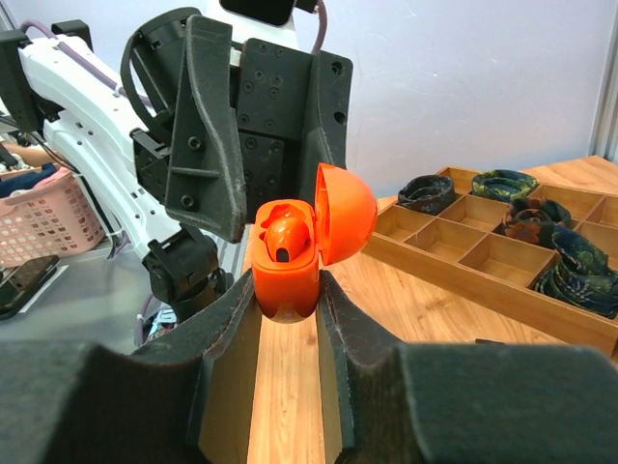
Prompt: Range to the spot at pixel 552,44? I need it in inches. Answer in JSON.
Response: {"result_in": 26.1}

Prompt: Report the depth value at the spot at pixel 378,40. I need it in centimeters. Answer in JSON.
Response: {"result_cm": 65.4}

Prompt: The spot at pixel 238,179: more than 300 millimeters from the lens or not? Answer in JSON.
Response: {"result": false}

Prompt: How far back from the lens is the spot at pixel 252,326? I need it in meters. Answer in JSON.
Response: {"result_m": 0.114}

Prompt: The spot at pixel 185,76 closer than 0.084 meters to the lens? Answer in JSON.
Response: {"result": false}

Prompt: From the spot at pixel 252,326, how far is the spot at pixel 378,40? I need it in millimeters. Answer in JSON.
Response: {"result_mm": 664}

